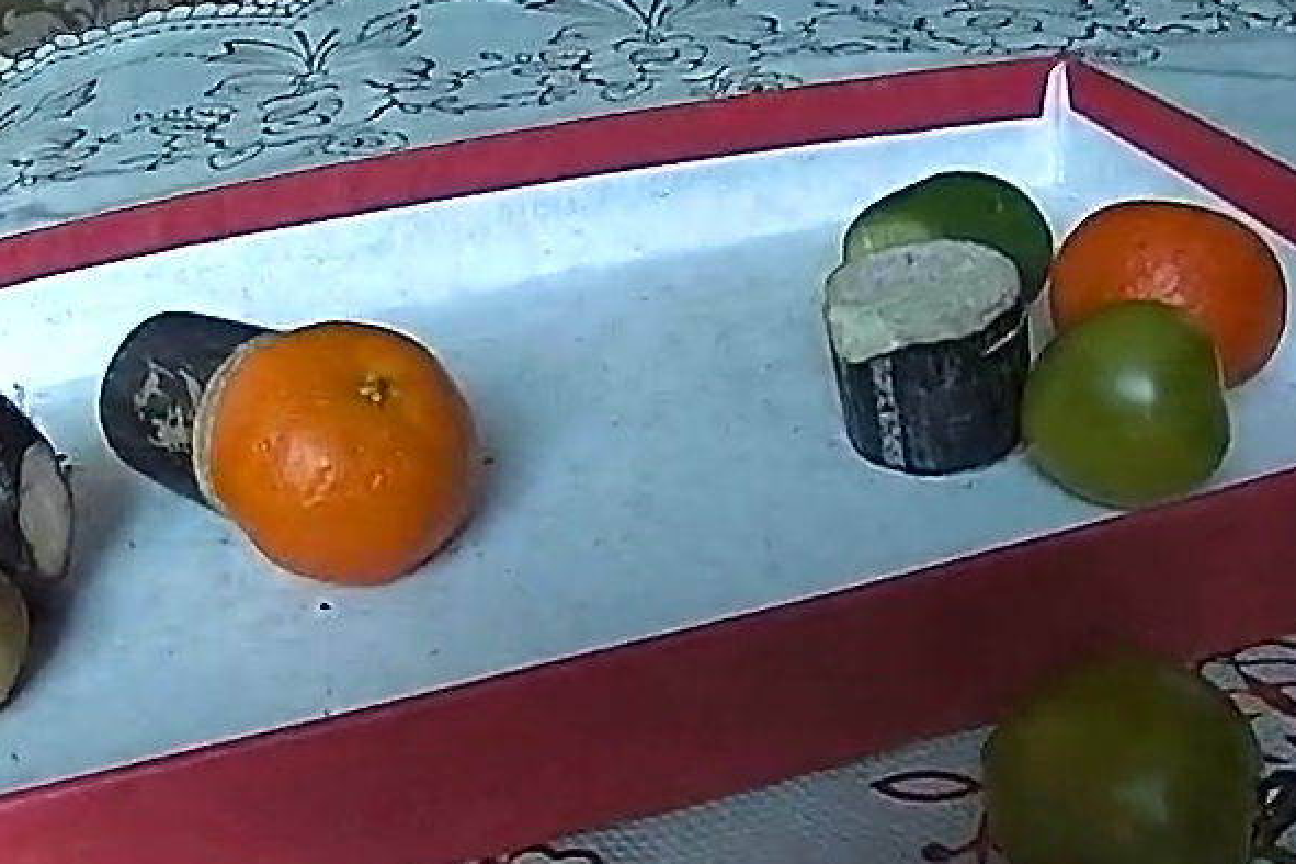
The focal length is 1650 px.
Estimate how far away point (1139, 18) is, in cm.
54.6
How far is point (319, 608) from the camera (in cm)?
26.3
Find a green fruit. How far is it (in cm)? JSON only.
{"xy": [1128, 422], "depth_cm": 25.6}
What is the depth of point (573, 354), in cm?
33.2
